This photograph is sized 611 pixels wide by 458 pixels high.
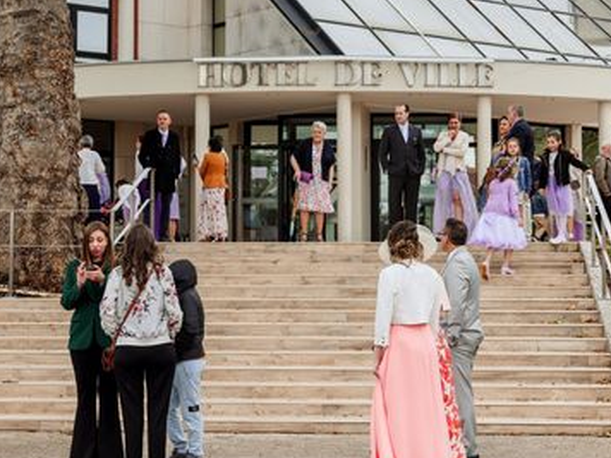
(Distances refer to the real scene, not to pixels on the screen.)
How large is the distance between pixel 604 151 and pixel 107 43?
1416 cm

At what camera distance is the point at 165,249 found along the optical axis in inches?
667

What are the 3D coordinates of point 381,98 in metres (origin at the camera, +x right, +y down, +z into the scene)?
(1.38, -2.35, 22.24)

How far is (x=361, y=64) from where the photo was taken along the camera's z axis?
68.6 feet

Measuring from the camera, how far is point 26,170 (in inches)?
593

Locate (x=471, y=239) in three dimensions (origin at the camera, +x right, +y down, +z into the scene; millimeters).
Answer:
(2000, 125, 14937)

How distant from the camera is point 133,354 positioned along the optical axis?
26.2 feet

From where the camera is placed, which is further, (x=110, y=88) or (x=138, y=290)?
(x=110, y=88)

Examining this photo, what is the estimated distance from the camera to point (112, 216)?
14.9 metres

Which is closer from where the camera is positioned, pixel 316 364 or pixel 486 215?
pixel 316 364

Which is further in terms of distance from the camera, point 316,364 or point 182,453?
point 316,364

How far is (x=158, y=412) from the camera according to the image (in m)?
8.11

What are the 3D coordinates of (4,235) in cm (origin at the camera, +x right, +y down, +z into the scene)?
(-360, 8, 1499)

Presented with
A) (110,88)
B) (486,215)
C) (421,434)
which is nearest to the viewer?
(421,434)

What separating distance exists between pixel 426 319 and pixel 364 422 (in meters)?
3.12

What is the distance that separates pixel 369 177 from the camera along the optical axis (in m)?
24.1

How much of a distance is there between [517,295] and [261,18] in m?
12.1

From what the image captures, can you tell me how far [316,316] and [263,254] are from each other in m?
2.96

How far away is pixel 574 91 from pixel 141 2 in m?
10.8

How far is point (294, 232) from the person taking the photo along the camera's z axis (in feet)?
73.3

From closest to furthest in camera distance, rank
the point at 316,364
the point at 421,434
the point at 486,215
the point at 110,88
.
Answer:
the point at 421,434 < the point at 316,364 < the point at 486,215 < the point at 110,88

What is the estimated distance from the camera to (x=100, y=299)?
8.45 metres

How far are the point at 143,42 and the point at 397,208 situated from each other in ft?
43.2
